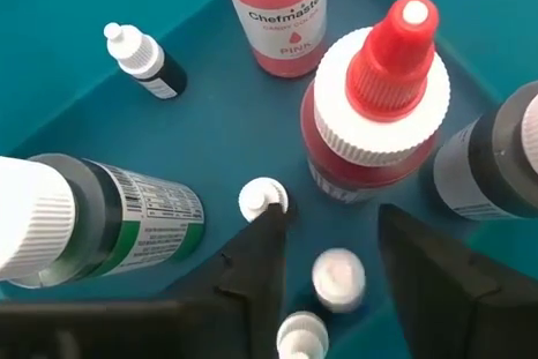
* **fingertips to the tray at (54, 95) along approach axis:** 7.7cm.
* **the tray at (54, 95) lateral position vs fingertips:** 12.4cm to the left.
